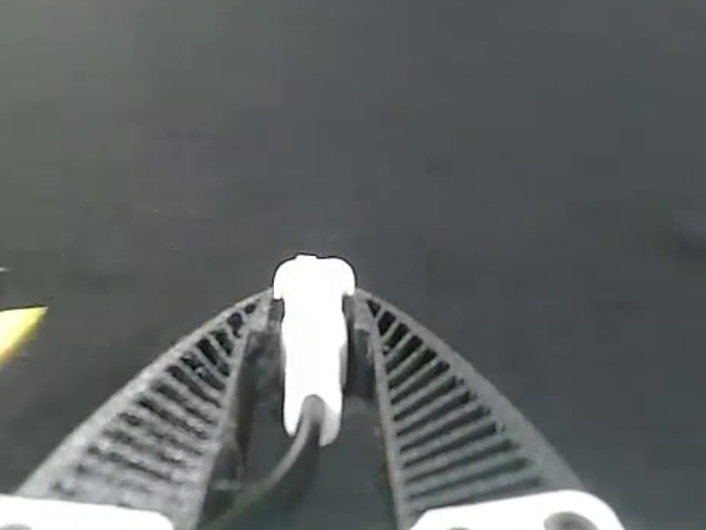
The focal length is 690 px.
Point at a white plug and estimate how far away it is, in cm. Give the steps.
Location: (311, 284)
Edges: (281, 347), (346, 354)
Apparent span = sqrt((346 - 281)^2 + (354 - 347)^2) = 65 px
Actual span: about 1.1 cm
Distance = focal length * actual span / apparent span = 690 * 1.1 / 65 = 11.7 cm
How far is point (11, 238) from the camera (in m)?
0.310
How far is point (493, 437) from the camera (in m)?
0.088
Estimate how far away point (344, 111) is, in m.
0.348
